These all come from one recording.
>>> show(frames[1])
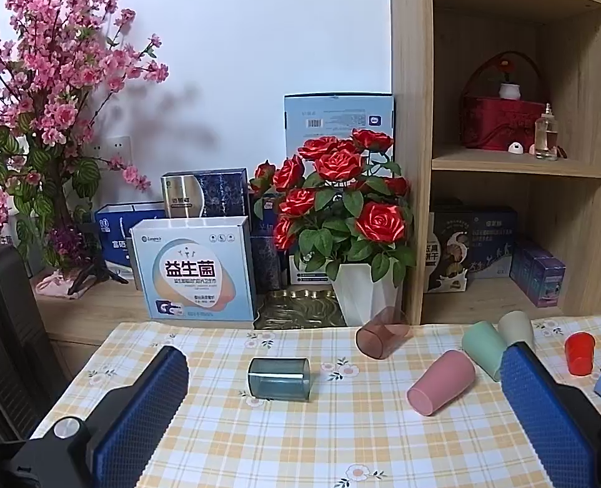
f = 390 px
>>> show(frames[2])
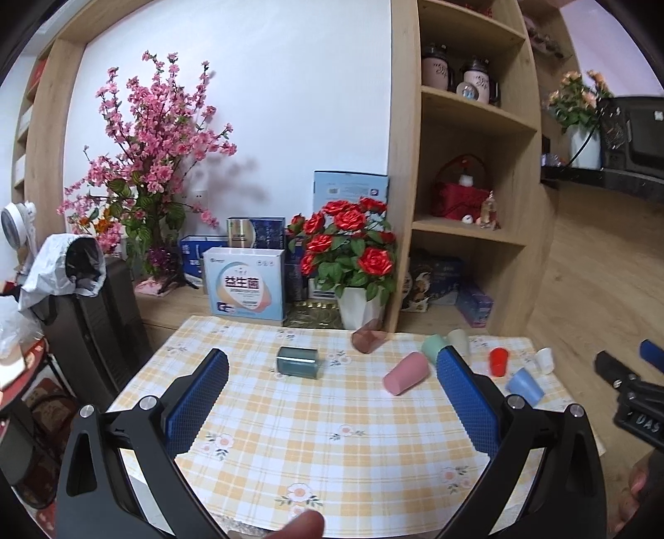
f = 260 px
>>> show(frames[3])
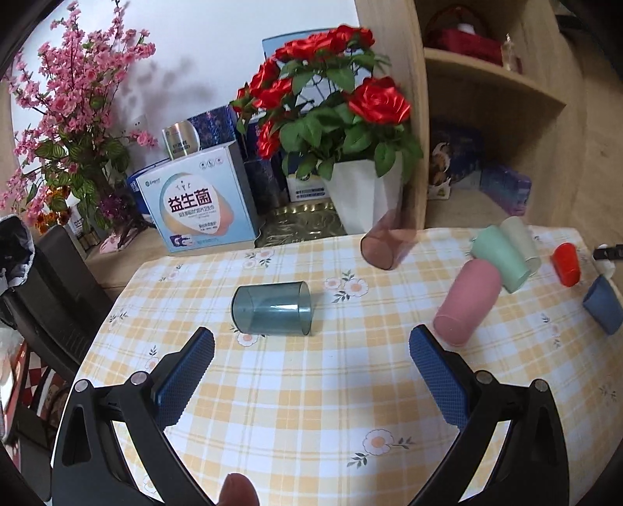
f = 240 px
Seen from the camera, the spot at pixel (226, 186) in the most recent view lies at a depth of 19.1 inches.
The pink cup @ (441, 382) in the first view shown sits 21.0 inches from the camera.
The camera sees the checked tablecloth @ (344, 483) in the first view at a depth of 17.1 inches.
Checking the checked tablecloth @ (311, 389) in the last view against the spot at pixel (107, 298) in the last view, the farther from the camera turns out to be the spot at pixel (107, 298) in the last view.
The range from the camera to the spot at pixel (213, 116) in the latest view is 19.0 inches.
